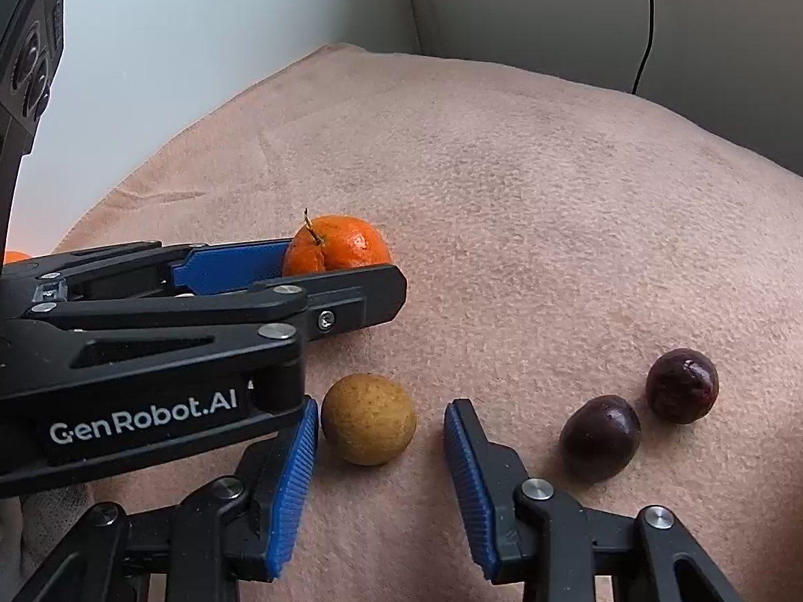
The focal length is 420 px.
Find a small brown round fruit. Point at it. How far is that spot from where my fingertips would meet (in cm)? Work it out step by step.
Where the fingertips would meet: pixel (379, 418), depth ≈ 12.9 cm
Small brown round fruit: pixel (367, 415), depth ≈ 11.0 cm
Ahead = object depth − fingertip depth = 11.0 − 12.9 = -1.9 cm
Right of the fingertips ≈ -0.3 cm
Down from the fingertips ≈ -0.6 cm
Straight-line distance = √(ahead² + right² + down²) = √((-1.9)² + (-0.3)² + (-0.6)²) = 2.0 cm
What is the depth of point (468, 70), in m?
0.261
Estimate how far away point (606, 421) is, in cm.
9.5
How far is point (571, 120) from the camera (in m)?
0.200
